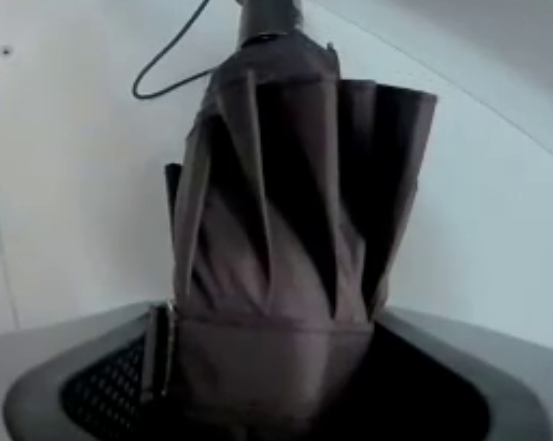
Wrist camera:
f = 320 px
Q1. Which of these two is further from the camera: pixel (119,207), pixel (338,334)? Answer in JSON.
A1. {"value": "pixel (119,207)"}

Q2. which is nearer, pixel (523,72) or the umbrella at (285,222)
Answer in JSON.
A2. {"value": "umbrella at (285,222)"}

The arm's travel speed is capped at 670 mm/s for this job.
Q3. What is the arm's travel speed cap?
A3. The arm's travel speed is capped at 670 mm/s.

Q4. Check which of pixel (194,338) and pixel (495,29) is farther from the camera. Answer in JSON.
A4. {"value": "pixel (495,29)"}

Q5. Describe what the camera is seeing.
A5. A dark, folded item with loose pleated fabric and a thin cord loop stands out against a pale, plain surface. Dark gray parts with a black opening between them run along the bottom of the view, and the left one has a patterned inner face.

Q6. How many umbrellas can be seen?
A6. There is one umbrella.

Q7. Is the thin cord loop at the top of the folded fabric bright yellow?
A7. No, the cord loop is dark, not bright yellow.

